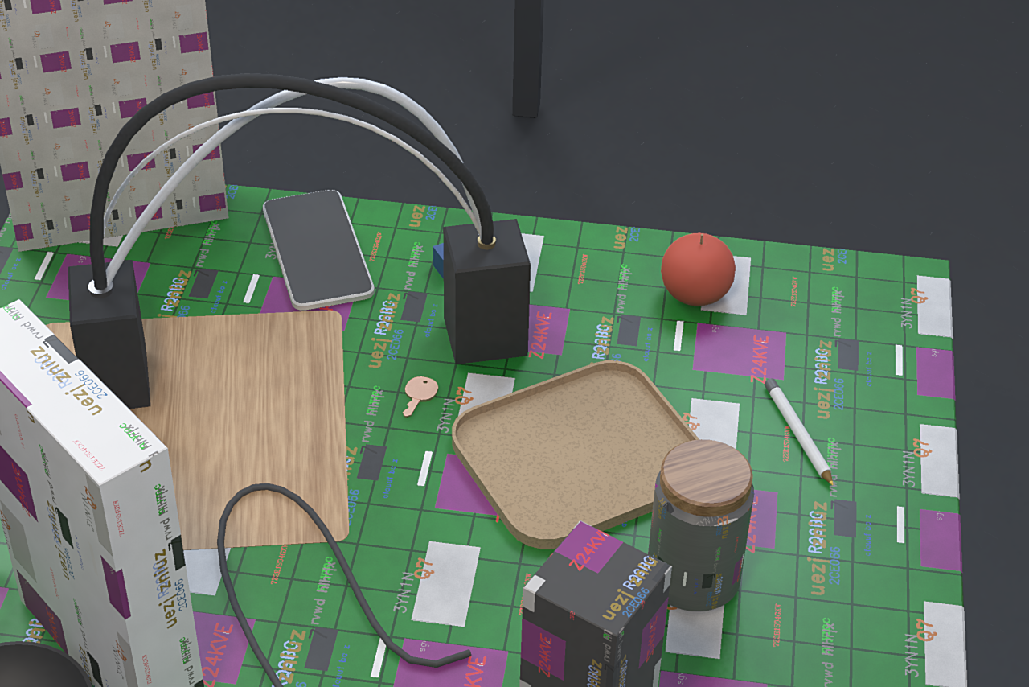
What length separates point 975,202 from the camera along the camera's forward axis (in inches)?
119.91

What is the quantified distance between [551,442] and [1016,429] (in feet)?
4.178

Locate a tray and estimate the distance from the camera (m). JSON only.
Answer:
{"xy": [570, 450], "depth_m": 1.588}

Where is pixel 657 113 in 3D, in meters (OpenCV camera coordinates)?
(0.244, -0.390, 3.204)

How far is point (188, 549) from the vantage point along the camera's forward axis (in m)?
1.504

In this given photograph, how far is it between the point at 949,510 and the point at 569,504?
1.025 ft

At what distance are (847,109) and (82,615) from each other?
2160mm

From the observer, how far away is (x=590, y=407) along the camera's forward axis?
5.334 ft

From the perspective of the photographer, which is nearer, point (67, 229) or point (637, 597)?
point (637, 597)

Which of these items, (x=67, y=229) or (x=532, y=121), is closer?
(x=67, y=229)

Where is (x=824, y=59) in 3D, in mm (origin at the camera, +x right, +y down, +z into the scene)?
(547, -500, 3331)

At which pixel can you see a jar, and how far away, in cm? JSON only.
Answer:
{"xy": [702, 522], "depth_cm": 139.3}

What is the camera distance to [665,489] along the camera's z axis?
4.595 ft

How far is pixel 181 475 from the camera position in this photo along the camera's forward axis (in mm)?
1562

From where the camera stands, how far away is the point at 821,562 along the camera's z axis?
4.945ft

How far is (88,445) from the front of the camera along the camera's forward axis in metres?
1.193

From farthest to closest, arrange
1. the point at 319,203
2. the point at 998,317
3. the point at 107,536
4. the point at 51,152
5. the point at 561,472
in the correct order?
the point at 998,317, the point at 319,203, the point at 51,152, the point at 561,472, the point at 107,536

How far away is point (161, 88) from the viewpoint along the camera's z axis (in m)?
1.687

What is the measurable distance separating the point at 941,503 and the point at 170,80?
0.766 metres
